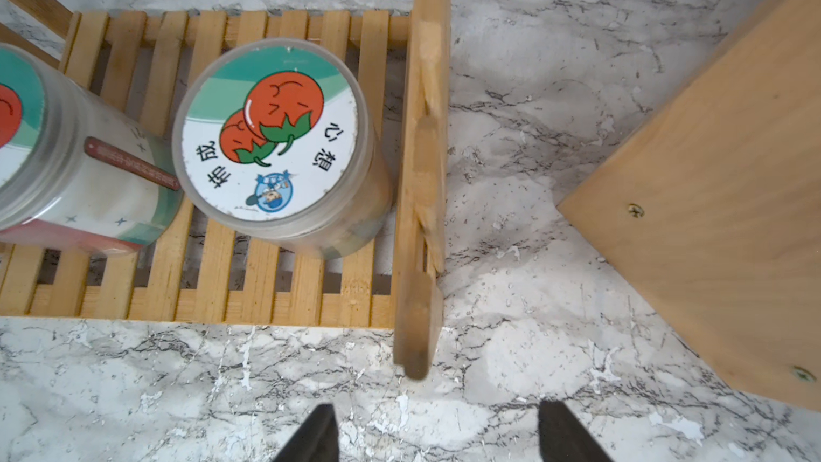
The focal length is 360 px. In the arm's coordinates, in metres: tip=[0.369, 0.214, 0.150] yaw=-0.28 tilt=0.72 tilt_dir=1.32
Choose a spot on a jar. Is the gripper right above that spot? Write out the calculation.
Jar: pixel (34, 166)
Going straight down, the gripper lands at: (436, 367)
Error right in the image ≈ -0.172 m
Error up in the image ≈ 0.085 m
Image right, in the arm's axes = (cos(yaw), sin(yaw)) = (cos(-0.28), sin(-0.28)) = (0.961, -0.276)
Image up, in the arm's axes = (-sin(yaw), cos(yaw)) = (0.276, 0.961)
Move = error right × image right + error up × image up = -0.172 × (0.961, -0.276) + 0.085 × (0.276, 0.961) = (-0.142, 0.129) m
Goal = tip + move = (0.369, 0.214) + (-0.142, 0.129) = (0.227, 0.343) m
Distance to move = √((-0.142)² + 0.129²) = 0.192 m
Lined up (within 0.02 m)? 0.192 ≥ 0.02, so no
